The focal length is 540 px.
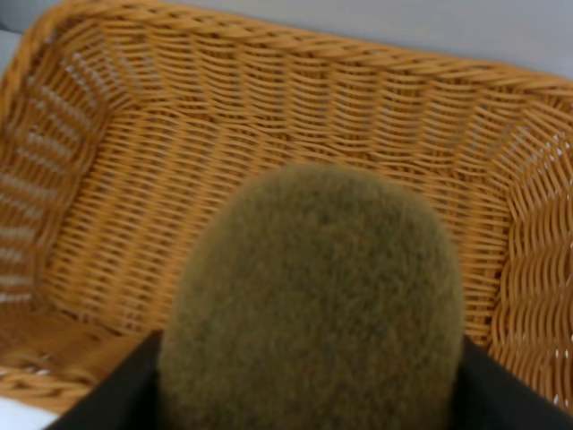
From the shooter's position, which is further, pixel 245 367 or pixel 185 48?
pixel 185 48

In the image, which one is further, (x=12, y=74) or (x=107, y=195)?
(x=107, y=195)

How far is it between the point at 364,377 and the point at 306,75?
223 mm

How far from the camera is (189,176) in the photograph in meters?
0.32

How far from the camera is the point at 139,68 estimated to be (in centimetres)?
30.9

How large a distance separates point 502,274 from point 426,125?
8.8 centimetres

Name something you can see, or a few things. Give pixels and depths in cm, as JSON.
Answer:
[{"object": "kiwi", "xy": [313, 296], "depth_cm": 8.4}]

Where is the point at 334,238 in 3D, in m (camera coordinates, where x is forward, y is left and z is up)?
(0.087, -0.008, -0.003)

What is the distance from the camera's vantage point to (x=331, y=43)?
277 millimetres

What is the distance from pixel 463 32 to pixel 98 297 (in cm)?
23.5

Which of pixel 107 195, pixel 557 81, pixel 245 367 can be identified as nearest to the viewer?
pixel 245 367

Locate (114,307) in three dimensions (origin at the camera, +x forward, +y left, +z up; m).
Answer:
(0.291, 0.092, -0.048)

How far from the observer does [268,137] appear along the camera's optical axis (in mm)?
315

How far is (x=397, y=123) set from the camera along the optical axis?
291mm

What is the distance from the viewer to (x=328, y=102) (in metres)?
0.29

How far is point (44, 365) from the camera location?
0.23m

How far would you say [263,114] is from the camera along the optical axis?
1.012ft

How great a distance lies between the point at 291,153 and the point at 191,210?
0.07 meters
